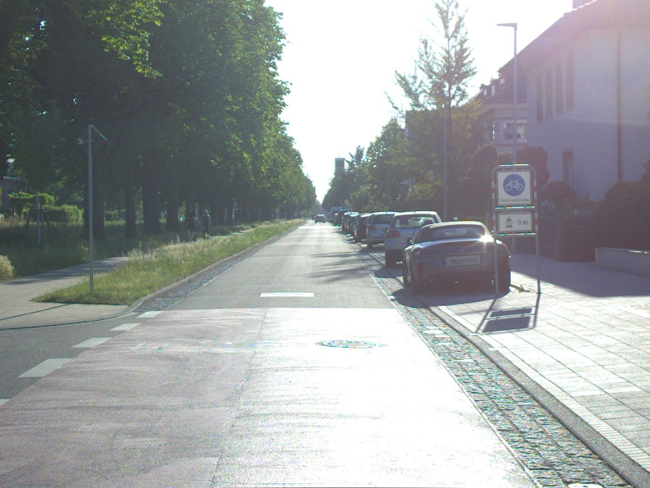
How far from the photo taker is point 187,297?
87.1 ft

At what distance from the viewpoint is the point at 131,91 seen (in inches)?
2008

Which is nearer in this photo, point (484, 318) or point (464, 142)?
point (484, 318)

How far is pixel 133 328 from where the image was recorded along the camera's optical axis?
1890 centimetres

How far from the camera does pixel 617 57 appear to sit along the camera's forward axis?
47.1m

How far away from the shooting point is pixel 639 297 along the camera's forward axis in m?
21.9

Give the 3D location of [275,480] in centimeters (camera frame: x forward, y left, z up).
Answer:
(817, 29, -137)

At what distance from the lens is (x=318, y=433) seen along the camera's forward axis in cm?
971

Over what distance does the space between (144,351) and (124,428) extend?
509 cm

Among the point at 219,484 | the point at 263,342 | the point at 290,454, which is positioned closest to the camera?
the point at 219,484

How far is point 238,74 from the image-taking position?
53056 millimetres

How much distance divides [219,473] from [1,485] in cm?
128

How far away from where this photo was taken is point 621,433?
31.7 ft

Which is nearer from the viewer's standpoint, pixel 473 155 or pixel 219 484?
pixel 219 484

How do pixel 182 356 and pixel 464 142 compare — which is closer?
pixel 182 356

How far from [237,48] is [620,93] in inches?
649

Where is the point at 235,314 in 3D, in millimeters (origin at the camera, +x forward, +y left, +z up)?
(21435, 1378, -1079)

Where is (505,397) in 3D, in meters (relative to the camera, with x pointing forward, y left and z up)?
(11.72, -1.52, -1.28)

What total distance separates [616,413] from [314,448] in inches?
102

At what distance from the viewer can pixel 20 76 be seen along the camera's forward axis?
34.4 metres

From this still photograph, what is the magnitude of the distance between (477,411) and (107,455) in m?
3.26

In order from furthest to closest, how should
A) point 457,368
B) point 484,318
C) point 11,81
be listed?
point 11,81 > point 484,318 > point 457,368

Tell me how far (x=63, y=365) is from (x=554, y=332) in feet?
20.4
